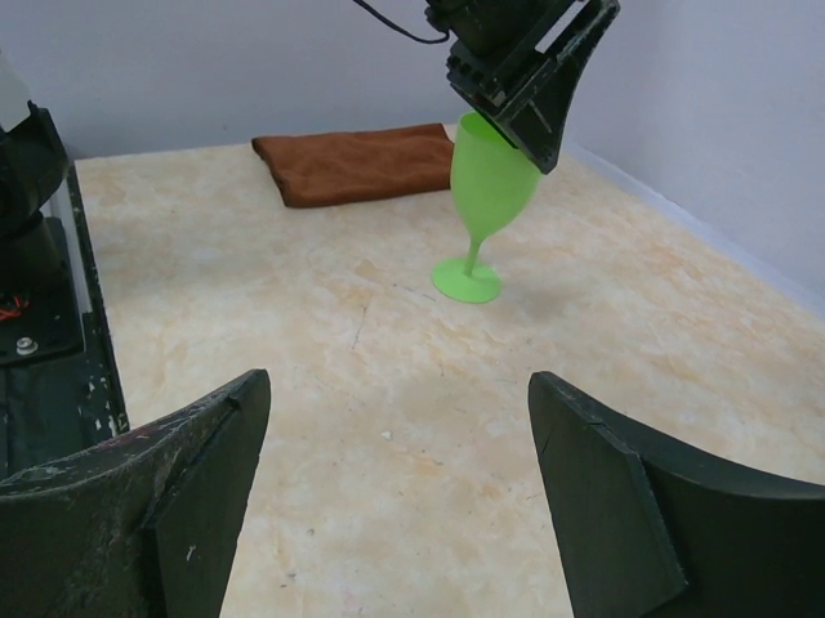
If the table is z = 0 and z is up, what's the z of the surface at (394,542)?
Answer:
0.0 cm.
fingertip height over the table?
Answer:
20.7 cm.
